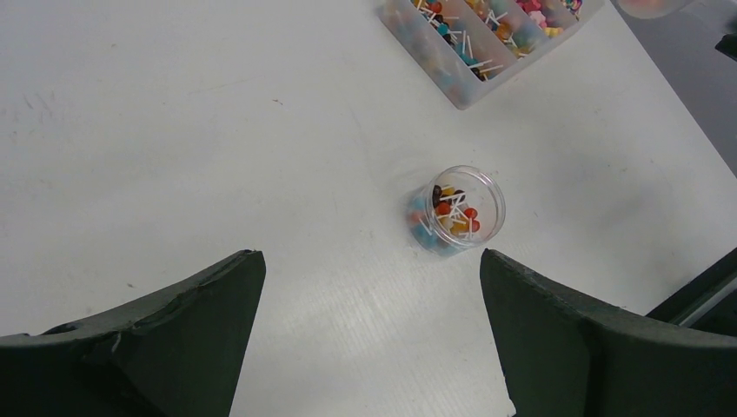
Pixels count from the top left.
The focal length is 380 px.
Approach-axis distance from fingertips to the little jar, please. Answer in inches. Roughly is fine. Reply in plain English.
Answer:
About 7 inches along the axis.
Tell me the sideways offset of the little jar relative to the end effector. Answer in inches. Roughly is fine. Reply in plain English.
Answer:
Roughly 3 inches to the right for the little jar.
